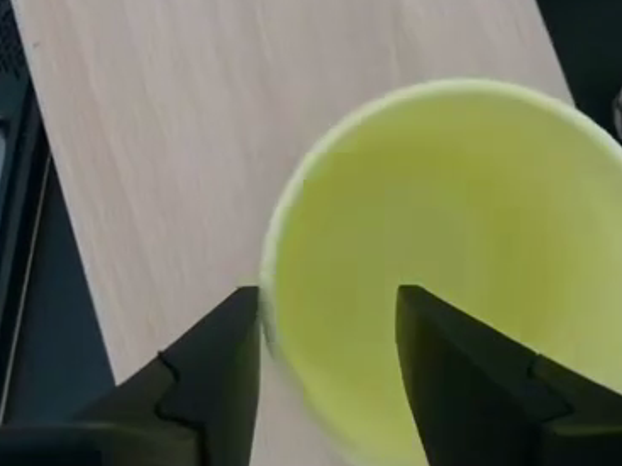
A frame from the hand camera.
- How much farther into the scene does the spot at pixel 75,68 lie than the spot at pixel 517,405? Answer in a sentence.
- The spot at pixel 75,68 is 0.144 m farther back.
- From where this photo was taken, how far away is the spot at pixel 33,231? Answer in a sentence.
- The depth is 0.354 m.
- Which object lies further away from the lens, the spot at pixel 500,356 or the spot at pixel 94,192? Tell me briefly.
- The spot at pixel 94,192, I'd say.
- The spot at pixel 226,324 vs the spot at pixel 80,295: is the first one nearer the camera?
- Yes
